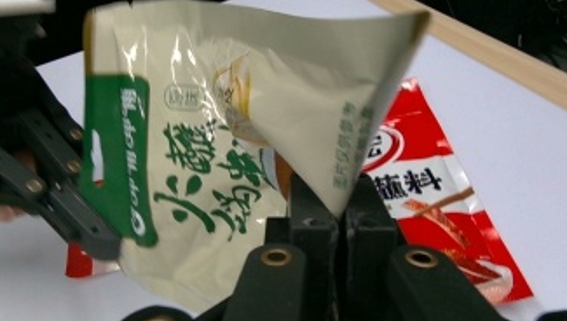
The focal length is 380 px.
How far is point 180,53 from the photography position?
130 millimetres

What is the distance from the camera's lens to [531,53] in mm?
1458

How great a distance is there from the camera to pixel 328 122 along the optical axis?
0.281 ft

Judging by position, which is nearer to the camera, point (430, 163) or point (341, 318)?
point (341, 318)

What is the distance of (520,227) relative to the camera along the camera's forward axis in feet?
0.90

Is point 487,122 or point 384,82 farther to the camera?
point 487,122

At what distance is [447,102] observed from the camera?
14.55 inches

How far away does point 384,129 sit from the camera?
0.34 meters

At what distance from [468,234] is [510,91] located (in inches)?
7.52

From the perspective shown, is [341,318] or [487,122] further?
[487,122]

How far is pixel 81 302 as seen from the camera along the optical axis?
0.898 feet

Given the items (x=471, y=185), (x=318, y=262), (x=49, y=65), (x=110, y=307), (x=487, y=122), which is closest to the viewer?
(x=318, y=262)

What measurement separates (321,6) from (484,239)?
38.7 cm

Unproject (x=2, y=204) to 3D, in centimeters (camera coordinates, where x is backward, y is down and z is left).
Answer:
(-18.0, 2.1, 13.3)

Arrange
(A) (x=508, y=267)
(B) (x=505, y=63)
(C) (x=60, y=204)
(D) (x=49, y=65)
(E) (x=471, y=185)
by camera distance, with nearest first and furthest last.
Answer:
(C) (x=60, y=204) → (A) (x=508, y=267) → (E) (x=471, y=185) → (B) (x=505, y=63) → (D) (x=49, y=65)

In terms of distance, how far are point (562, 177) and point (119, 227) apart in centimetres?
32.5

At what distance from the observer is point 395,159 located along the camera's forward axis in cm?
31.5

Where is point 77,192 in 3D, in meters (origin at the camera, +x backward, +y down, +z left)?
(-0.184, 0.016, 0.099)

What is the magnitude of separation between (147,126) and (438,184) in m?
0.23

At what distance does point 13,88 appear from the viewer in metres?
0.21

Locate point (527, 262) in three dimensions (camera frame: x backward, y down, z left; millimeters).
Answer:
(-256, 70, -168)

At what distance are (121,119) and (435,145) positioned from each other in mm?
260

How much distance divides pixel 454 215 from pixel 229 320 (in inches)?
9.89
